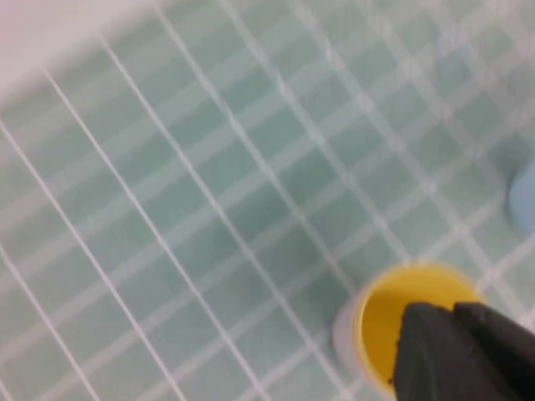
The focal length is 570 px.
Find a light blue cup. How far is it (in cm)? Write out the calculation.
Position in the image: (521, 196)
Opposite edges: (521, 172), (521, 230)
Span in pixels = 230 - 172 = 58 px
True span ≈ 4.5 cm
Depth = focal length · true span / span in pixels = 570 · 4.5 / 58 = 44.2 cm
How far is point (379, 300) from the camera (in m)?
0.357
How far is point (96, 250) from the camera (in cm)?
43.5
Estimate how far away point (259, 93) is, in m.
0.454
